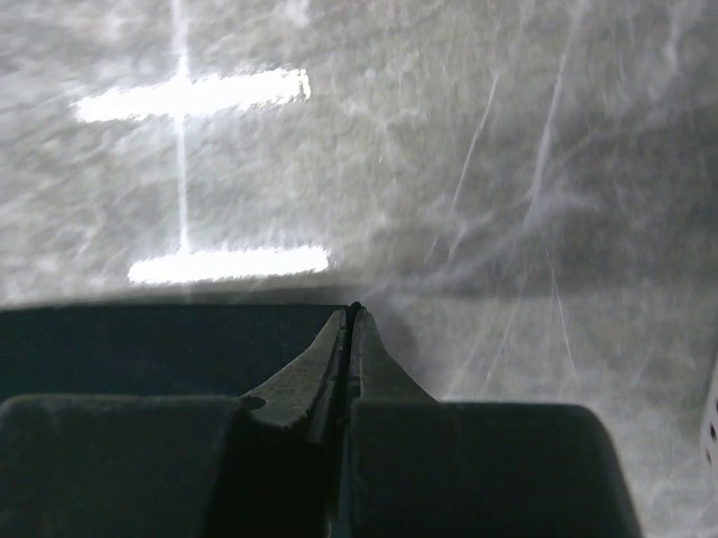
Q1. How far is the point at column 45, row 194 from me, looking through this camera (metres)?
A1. Roughly 0.16 metres from the viewpoint.

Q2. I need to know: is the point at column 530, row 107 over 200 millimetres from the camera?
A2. No.

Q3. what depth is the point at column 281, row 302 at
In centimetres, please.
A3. 17 centimetres from the camera.

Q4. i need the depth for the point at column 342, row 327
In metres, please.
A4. Approximately 0.13 metres.

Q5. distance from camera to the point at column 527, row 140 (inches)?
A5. I'd say 5 inches.

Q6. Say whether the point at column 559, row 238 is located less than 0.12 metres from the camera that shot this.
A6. No.

